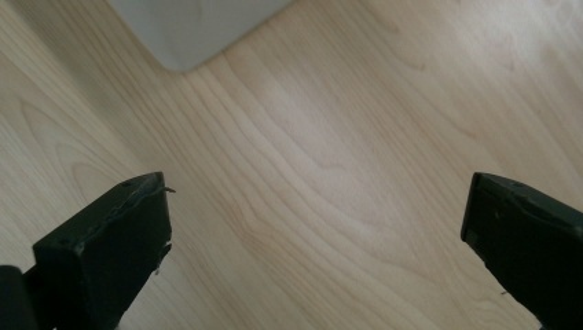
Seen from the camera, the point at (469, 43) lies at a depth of 22 centimetres.
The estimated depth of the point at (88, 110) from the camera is 18 centimetres.
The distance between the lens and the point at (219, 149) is 19 centimetres.
